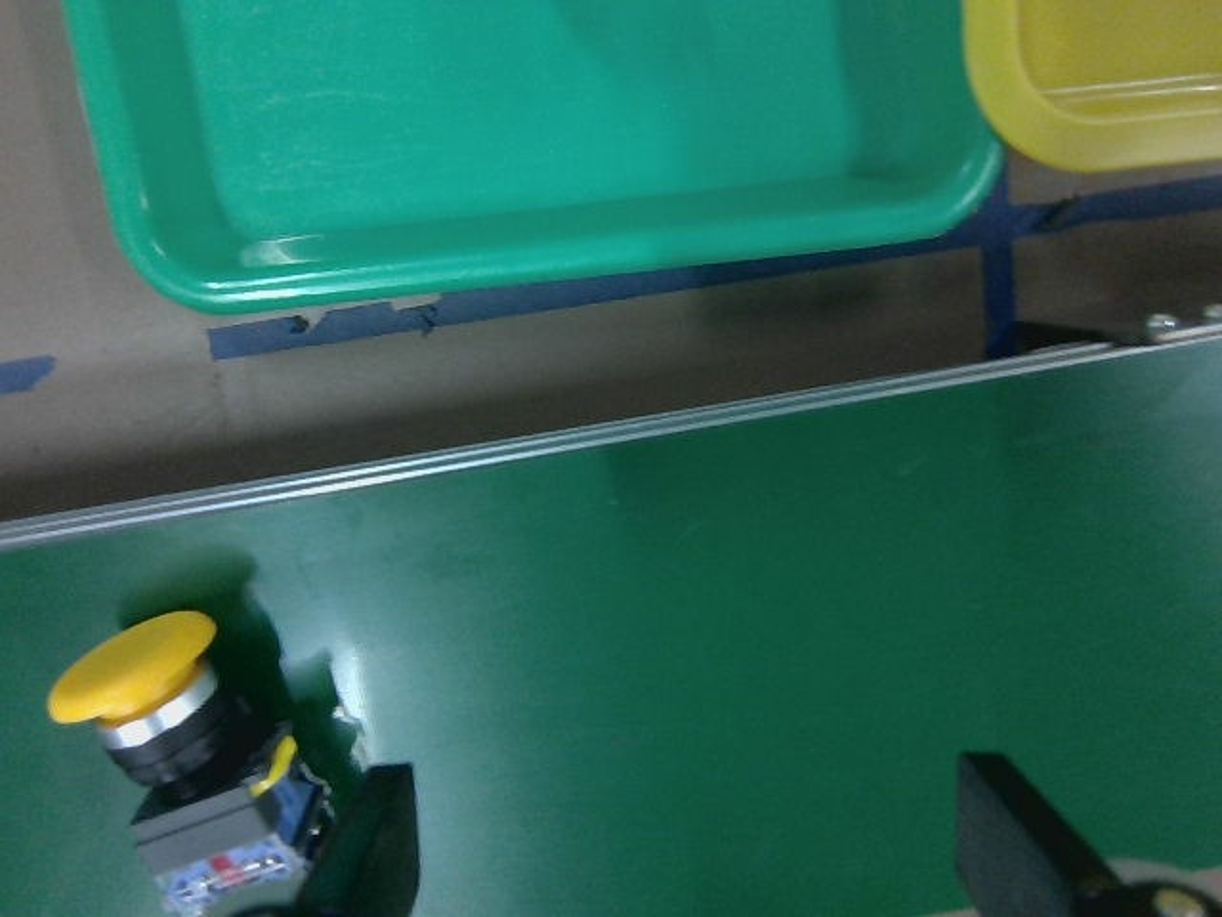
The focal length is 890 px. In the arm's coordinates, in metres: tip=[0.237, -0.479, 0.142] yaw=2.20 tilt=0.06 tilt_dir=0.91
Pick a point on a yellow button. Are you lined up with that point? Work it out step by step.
Yellow button: at (146, 663)
Going straight down, the gripper lands at: (656, 636)
Error right in the picture ≈ -0.121 m
Error up in the picture ≈ 0.003 m
Picture right, in the arm's axes = (cos(yaw), sin(yaw)) = (cos(2.20), sin(2.20)) = (-0.589, 0.808)
Picture up, in the arm's axes = (-sin(yaw), cos(yaw)) = (-0.808, -0.589)
Move = error right × picture right + error up × picture up = -0.121 × (-0.589, 0.808) + 0.003 × (-0.808, -0.589) = (0.069, -0.100) m
Goal = tip + move = (0.237, -0.479) + (0.069, -0.100) = (0.306, -0.579) m
Length of the move = √(0.069² + (-0.100)²) = 0.121 m
Lined up (within 0.02 m)? 0.121 ≥ 0.02, so no
